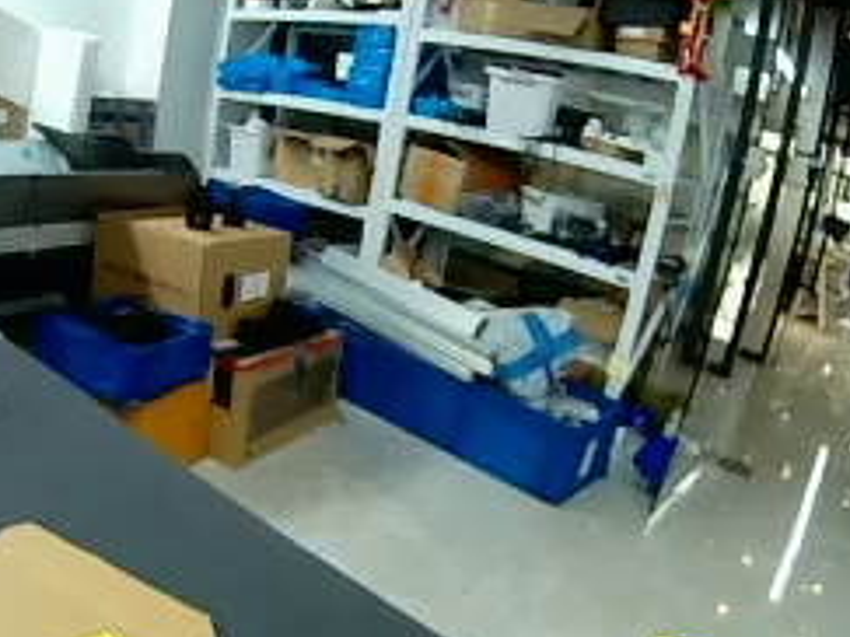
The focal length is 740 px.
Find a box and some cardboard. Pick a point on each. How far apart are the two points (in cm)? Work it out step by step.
Box: at (218, 278), depth ~ 208.9 cm
Cardboard: at (435, 176), depth ~ 283.1 cm
Difference across the image ~ 85.1 cm
Depth difference = 283.1 - 208.9 = 74.2 cm
Straight-line distance = sqrt(difference across the image**2 + depth difference**2) = sqrt(85.1**2 + 74.2**2) = 112.9 cm
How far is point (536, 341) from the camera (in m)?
2.352
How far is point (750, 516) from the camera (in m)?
2.375
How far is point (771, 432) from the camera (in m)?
3.245
